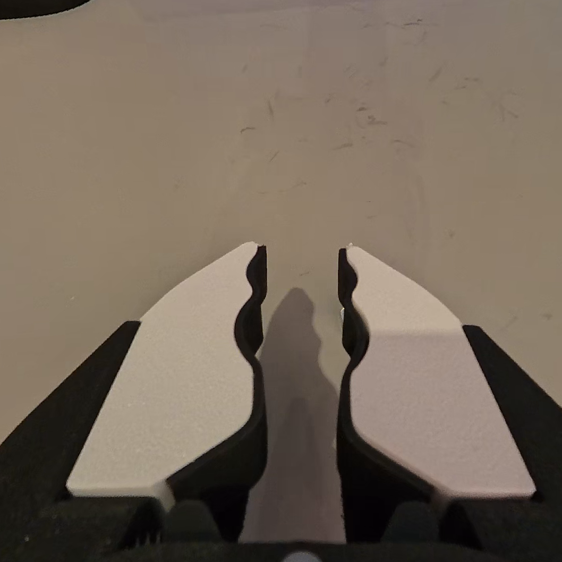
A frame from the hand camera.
range to the spot at pixel (541,113) (cm)	23
range to the spot at pixel (173,161) (cm)	24
distance between the spot at pixel (121,523) and the spot at pixel (401,35) (cm)	30
real distance the spot at pixel (173,161) to the spot at pixel (479,31) (cm)	20
larger camera distance the spot at pixel (479,31) or the spot at pixel (139,245)	spot at pixel (479,31)
range to the spot at pixel (121,523) (cm)	6
lens-to-spot at pixel (266,103) distance (cm)	25
viewer distance to the spot at pixel (401,35) (cm)	27
